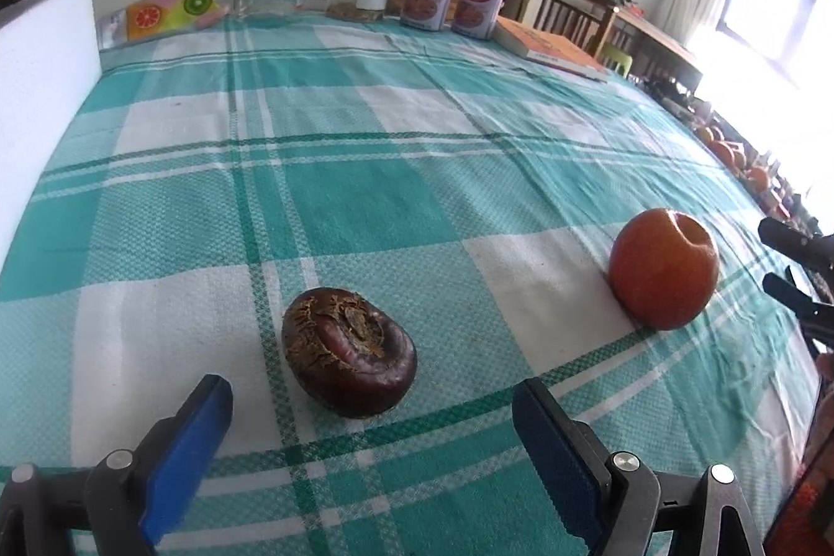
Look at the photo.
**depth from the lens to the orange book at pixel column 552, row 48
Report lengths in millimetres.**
487 mm

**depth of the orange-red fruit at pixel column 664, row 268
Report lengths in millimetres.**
145 mm

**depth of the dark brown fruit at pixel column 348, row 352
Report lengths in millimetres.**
109 mm

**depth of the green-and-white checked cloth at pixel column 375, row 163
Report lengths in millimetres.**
215 mm

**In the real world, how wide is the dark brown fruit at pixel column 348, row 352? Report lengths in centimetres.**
4.5 cm

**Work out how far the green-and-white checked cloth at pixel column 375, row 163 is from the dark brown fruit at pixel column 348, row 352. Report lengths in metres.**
0.138 m

